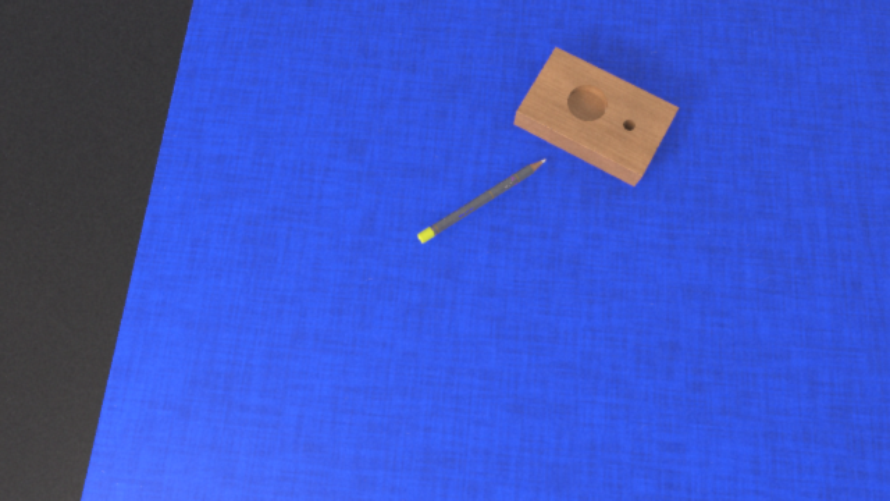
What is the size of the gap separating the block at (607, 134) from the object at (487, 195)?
~0.019 m
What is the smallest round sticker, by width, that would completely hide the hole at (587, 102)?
~0.036 m
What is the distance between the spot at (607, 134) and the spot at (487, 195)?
~0.117 m
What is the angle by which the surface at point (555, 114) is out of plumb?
~90 deg
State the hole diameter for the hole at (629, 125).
~0.011 m
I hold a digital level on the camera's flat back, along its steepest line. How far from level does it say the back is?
~15 deg
